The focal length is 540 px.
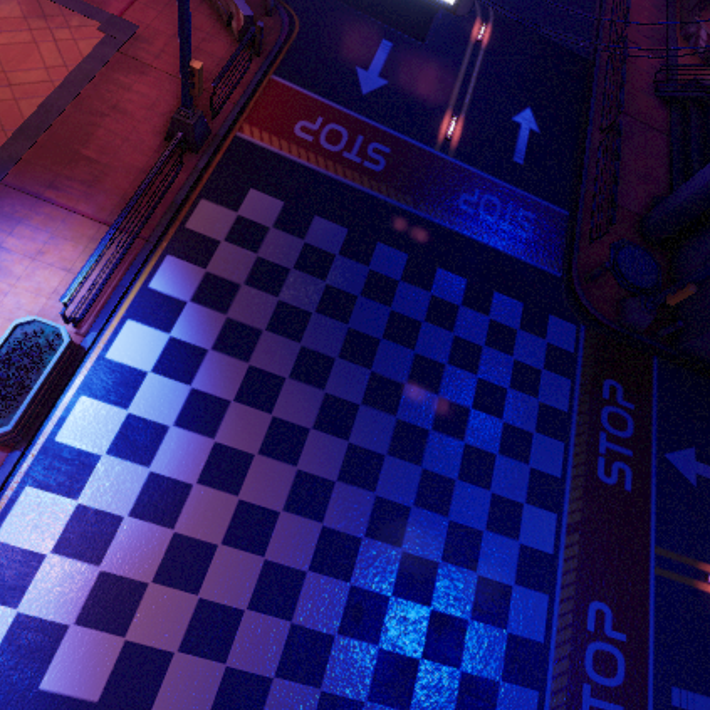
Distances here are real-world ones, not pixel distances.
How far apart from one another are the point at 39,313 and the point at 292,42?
11.1 metres

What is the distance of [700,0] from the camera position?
22.1 metres

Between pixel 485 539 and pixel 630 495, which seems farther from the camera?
pixel 630 495

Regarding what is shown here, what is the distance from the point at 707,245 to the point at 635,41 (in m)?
12.2

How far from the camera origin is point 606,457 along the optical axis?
1404 centimetres

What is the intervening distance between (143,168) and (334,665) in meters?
11.9

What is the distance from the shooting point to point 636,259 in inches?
649

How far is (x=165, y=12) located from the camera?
50.7 ft

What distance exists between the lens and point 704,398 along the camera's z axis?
1552 centimetres

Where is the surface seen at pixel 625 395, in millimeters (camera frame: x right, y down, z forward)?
(7858, 1134, 14879)

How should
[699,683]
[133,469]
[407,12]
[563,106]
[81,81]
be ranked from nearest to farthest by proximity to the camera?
[407,12] < [133,469] < [699,683] < [81,81] < [563,106]

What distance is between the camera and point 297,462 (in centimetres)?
1223

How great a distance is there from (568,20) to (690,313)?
1434 cm

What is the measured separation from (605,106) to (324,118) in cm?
1147

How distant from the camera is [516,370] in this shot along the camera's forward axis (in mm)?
14310

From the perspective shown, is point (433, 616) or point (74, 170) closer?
point (433, 616)

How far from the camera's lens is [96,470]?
37.2 ft

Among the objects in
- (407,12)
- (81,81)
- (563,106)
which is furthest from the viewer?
(563,106)

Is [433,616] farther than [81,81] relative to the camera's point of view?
No

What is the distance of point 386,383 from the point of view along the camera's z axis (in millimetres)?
13325

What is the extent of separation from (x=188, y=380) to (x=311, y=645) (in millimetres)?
5872

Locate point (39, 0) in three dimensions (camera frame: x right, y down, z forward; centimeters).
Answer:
(-833, -952, 1456)

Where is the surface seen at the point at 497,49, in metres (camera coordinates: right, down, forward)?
(5.49, -11.74, 19.02)
